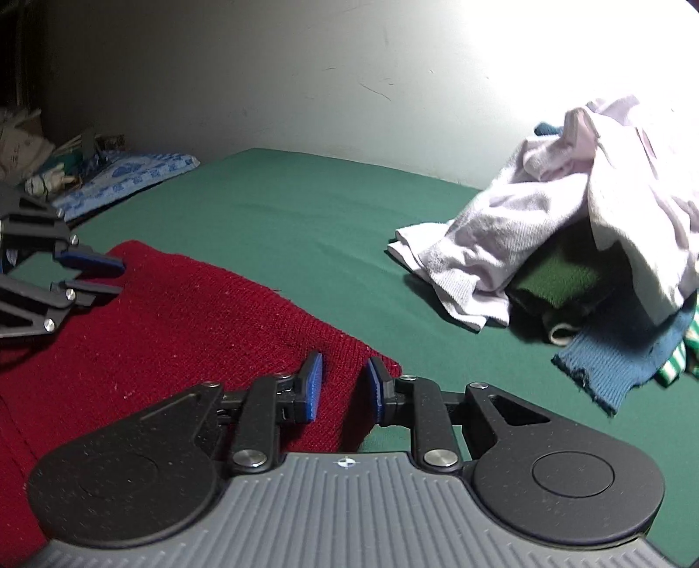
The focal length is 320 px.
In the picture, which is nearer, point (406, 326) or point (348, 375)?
point (348, 375)

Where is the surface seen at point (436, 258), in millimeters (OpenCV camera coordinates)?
(69, -20, 244)

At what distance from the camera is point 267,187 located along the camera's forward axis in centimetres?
43.3

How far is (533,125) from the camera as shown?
0.391 meters

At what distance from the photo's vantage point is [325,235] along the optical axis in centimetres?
32.8

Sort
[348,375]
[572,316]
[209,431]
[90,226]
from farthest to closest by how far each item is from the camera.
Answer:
[90,226], [572,316], [348,375], [209,431]

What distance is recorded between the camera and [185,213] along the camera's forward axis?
36.2 centimetres

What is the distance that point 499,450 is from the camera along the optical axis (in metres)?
0.056

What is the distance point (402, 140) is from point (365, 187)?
0.438 feet

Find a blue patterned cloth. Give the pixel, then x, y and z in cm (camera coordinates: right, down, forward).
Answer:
(127,174), at (-46.8, -23.4, 54.7)

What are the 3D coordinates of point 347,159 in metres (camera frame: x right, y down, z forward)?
(0.001, -0.226, 0.560)

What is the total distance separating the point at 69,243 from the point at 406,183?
43.8 centimetres

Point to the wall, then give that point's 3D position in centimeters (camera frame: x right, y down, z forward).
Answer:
(502, 95), at (23.5, -28.6, 38.9)

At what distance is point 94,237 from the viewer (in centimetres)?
31.7

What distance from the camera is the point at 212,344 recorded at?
0.148 m

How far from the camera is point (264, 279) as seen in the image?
0.264 m

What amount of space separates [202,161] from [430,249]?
68.5 centimetres

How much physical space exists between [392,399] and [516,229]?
172 mm

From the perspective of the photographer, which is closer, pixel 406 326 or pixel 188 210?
pixel 406 326
